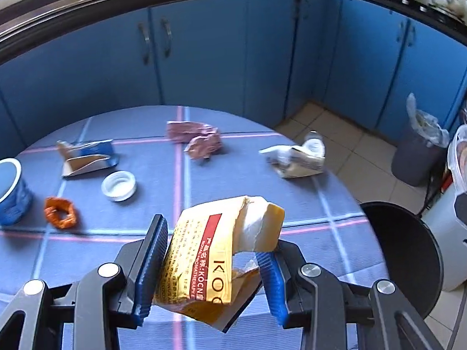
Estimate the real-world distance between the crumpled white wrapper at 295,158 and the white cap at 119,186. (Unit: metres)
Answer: About 0.212 metres
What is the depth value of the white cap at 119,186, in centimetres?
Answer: About 30.5 centimetres
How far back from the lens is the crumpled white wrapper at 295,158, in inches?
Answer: About 11.1 inches
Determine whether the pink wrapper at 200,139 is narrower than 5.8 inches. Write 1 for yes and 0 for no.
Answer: 1
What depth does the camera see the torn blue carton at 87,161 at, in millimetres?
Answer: About 316 millimetres
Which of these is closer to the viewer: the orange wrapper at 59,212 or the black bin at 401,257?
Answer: The orange wrapper
